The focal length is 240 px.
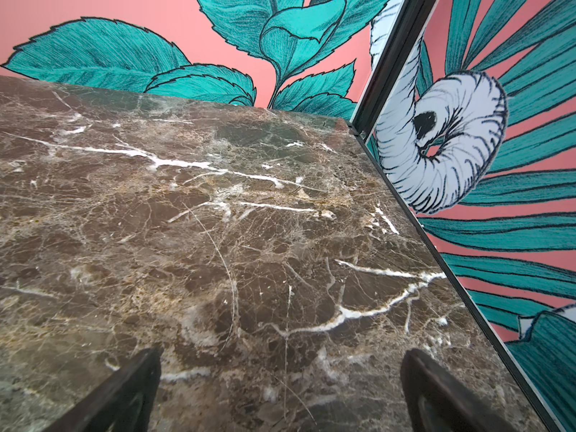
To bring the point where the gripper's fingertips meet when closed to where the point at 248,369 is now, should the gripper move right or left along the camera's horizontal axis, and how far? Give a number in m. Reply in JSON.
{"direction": "left", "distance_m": 0.021}

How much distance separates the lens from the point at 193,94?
392mm

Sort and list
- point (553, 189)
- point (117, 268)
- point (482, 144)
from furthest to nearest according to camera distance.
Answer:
point (482, 144) → point (553, 189) → point (117, 268)

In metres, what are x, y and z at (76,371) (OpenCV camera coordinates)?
(-0.122, 0.083, 0.131)

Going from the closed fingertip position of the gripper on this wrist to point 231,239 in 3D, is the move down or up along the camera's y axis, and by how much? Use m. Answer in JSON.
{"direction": "up", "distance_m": 0.033}

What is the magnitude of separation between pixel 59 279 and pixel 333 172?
0.285 metres

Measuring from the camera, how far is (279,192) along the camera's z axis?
0.271 metres

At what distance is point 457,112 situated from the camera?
1.059ft

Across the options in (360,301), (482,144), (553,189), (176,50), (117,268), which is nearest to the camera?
(117,268)

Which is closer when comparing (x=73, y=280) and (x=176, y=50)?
(x=73, y=280)

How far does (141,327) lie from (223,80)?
1.179ft

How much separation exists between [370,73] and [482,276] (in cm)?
34.2

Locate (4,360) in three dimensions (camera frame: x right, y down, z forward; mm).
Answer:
(-159, 75, 126)

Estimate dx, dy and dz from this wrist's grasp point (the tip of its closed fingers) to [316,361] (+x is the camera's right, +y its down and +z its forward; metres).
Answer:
(0.025, 0.041, 0.075)

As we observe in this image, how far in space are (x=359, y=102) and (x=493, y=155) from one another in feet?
0.813

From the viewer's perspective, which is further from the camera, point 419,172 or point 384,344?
point 419,172

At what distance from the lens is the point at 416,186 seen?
0.381 m

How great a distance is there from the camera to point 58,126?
25.6 centimetres

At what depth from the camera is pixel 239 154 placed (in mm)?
300

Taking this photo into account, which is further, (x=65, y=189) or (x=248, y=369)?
(x=65, y=189)

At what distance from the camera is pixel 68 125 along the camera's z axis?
26.1cm

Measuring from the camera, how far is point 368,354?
179 millimetres

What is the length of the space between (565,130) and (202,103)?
401 mm

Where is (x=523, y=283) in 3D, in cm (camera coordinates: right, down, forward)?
(23.8, 6.4, 25.3)

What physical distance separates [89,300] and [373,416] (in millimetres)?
200

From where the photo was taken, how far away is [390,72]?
1.358 ft

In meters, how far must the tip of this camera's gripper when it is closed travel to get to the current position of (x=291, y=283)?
0.109
